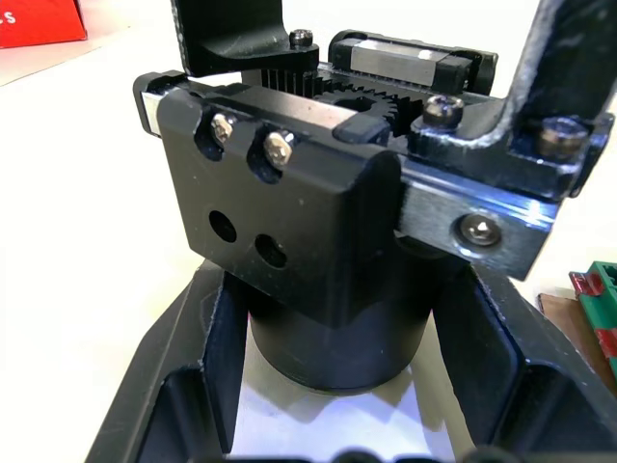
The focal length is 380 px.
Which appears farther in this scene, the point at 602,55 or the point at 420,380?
the point at 420,380

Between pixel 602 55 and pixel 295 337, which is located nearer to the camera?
pixel 602 55

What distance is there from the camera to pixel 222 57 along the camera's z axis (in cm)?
6.5

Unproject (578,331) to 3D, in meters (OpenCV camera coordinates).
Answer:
(0.076, 0.029, 0.106)

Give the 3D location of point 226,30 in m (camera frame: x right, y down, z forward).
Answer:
(-0.015, -0.036, 0.069)

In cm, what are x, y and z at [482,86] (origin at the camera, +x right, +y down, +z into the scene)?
(3.6, -2.9, 7.8)

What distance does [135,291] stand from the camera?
113 mm

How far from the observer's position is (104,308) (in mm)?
109

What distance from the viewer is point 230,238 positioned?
0.064 m

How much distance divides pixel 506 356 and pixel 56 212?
0.153 meters

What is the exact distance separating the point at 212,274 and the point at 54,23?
333 millimetres

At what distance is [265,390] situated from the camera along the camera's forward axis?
92 mm

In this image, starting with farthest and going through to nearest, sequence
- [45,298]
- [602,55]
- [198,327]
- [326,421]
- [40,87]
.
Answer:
[40,87], [45,298], [326,421], [198,327], [602,55]

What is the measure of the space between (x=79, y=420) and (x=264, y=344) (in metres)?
0.046

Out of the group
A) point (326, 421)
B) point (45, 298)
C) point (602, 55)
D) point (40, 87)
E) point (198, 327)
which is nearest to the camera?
point (602, 55)

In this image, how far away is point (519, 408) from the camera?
0.060 m

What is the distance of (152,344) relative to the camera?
6.2cm

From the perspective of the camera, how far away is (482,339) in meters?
0.066

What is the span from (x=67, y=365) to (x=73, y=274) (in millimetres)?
33

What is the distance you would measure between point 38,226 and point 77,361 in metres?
0.065

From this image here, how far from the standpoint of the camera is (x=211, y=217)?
0.064 meters

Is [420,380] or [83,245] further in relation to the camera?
[83,245]
